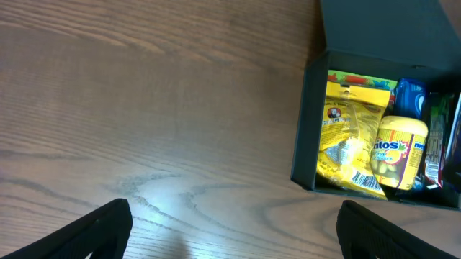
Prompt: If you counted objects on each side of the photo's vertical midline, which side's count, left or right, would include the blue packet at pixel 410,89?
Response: right

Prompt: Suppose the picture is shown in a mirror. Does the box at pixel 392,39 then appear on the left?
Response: yes

